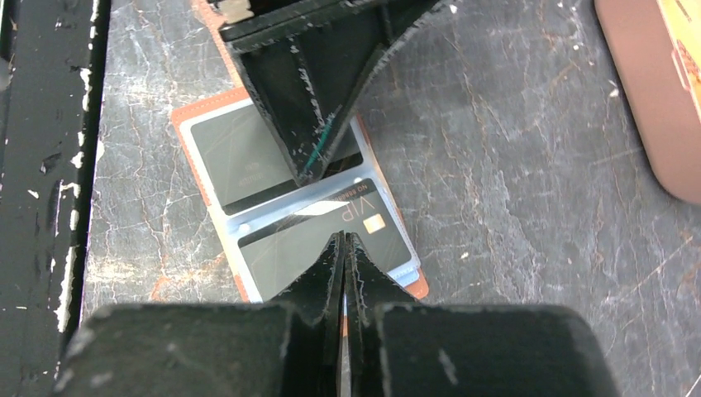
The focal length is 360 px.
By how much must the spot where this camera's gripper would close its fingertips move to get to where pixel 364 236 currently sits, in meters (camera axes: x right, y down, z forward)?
(0.010, 0.004, 0.058)

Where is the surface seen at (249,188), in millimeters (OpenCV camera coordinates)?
(-57, -6, 203)

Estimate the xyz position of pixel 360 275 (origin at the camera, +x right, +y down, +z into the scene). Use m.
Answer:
(0.003, 0.020, 0.096)

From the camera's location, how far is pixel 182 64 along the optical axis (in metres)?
0.21

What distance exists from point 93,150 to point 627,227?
345mm

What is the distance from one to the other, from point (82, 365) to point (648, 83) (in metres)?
0.30

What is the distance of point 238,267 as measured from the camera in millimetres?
204

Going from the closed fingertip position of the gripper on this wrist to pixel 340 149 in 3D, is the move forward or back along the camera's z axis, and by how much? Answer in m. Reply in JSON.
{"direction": "forward", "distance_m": 0.061}

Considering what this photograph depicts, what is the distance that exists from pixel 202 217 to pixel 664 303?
31.4 cm

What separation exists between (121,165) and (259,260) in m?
0.10

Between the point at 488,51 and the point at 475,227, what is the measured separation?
11.7cm

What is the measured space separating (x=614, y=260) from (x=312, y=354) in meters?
0.27

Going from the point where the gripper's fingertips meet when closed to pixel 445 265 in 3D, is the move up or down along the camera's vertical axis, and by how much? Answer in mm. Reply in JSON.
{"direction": "down", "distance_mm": 25}

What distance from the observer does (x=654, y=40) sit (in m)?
0.21

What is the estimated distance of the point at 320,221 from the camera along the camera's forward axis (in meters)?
0.21

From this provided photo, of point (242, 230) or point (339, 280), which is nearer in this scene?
point (339, 280)

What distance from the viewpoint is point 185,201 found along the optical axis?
208 millimetres

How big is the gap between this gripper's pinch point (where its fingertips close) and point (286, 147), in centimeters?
5.7

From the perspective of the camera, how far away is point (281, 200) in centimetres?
20.5

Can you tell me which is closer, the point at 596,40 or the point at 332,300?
the point at 332,300

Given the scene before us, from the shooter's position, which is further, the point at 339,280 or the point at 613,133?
the point at 613,133

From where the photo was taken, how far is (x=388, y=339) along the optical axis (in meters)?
0.03

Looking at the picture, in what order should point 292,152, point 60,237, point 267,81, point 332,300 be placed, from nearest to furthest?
point 332,300 → point 267,81 → point 292,152 → point 60,237

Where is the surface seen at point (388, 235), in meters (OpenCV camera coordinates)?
(0.023, 0.020, 0.205)

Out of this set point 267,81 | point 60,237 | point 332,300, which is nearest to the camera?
point 332,300

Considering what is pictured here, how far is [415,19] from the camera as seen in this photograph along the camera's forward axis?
14.4 cm

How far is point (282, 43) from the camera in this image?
0.477 ft
